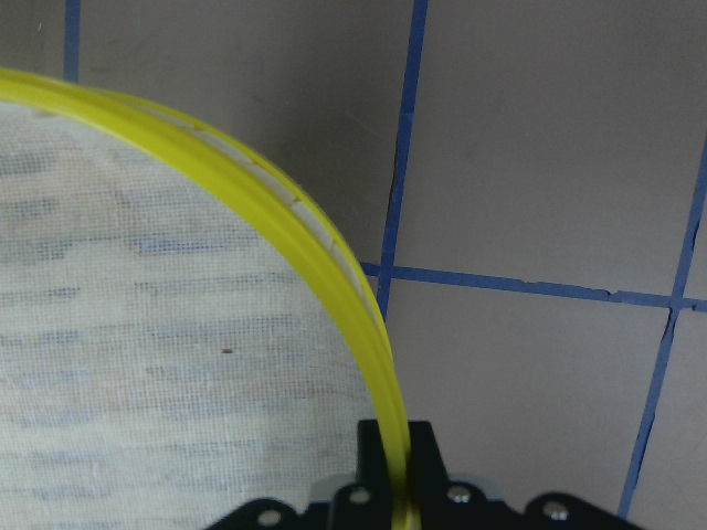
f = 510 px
**Which object, the surface at (x=322, y=169) or the surface at (x=81, y=361), has more distance to the camera?**
the surface at (x=322, y=169)

**the depth at the surface at (x=202, y=66) (cm)? Roughly is fine.**
about 36 cm

**Determine whether the surface at (x=273, y=359) is positioned at a distance of less than 8 cm from the camera.**
no

**What's the distance from my viewpoint to the surface at (x=629, y=493) (cm)? Roughly is fine.**
about 45 cm

**From where this photo was taken, how far away is the surface at (x=641, y=476) (cm)? Roughly is fine.**
about 45 cm

**34 cm: is the surface at (x=227, y=368) farther than that from the camera?**
no

**Checking: how far is the surface at (x=629, y=493) from the surface at (x=322, y=169) (cm)? Roughly is fine.**
about 39 cm

